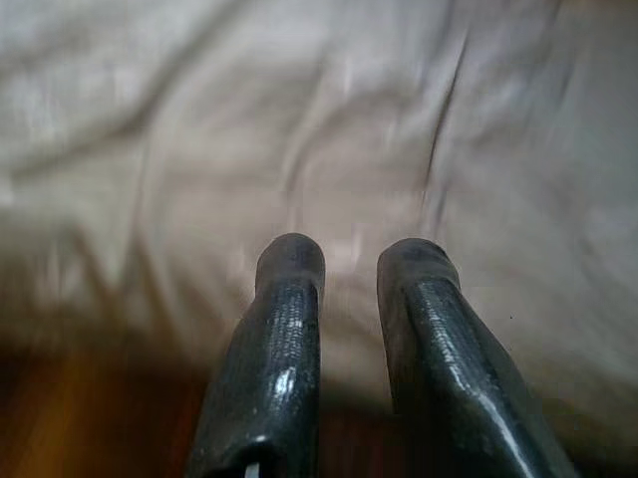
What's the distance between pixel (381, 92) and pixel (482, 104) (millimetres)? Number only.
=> 109
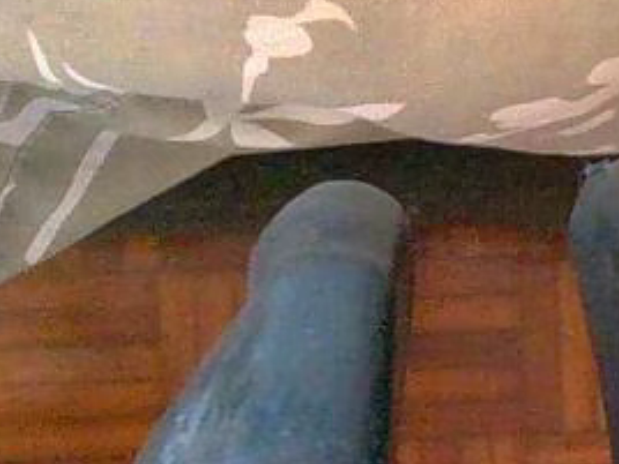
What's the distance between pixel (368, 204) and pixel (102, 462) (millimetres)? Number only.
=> 619
